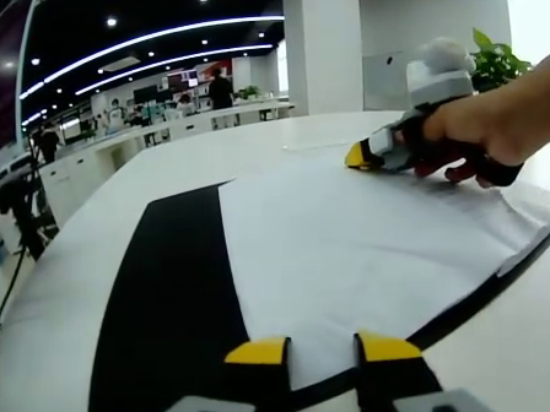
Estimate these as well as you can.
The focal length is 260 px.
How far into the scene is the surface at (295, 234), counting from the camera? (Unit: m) 0.209m
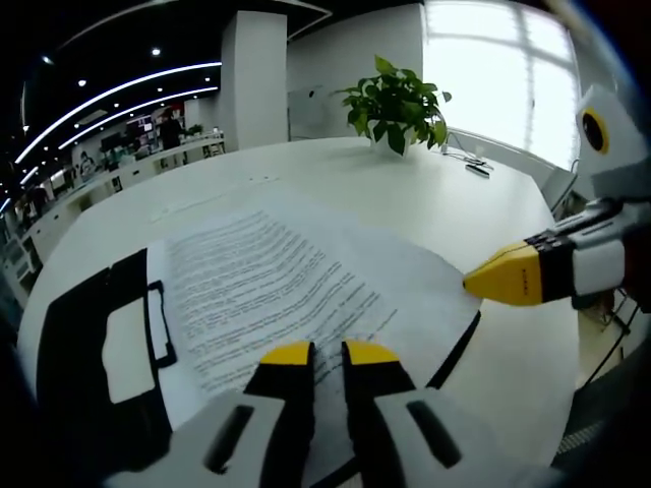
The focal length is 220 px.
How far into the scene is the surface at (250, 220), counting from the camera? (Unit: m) 0.255m
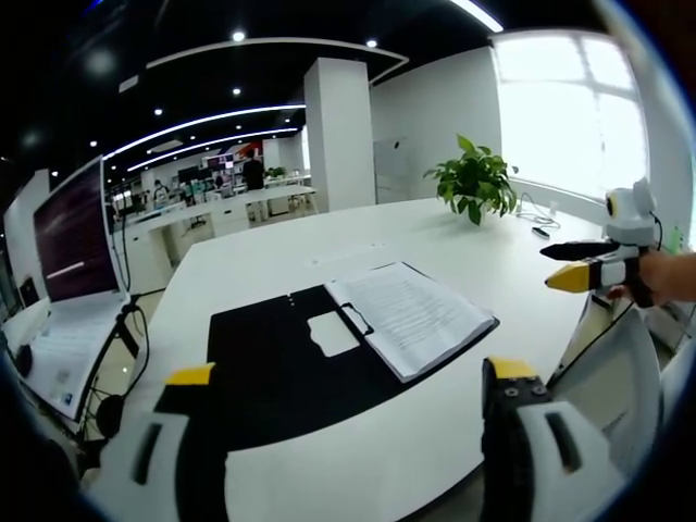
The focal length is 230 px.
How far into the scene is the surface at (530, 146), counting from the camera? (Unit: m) 1.557m
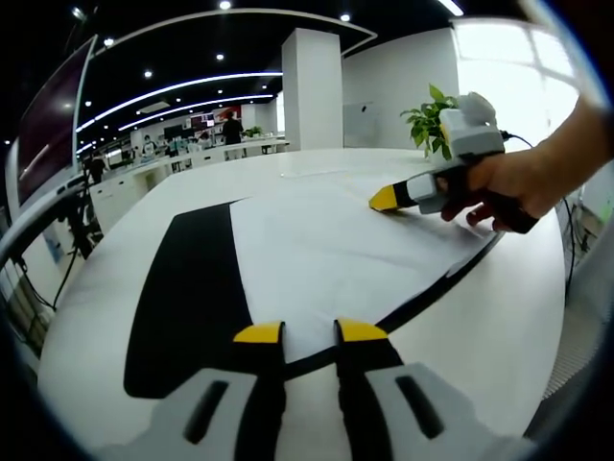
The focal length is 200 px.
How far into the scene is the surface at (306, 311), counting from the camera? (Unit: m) 0.131m
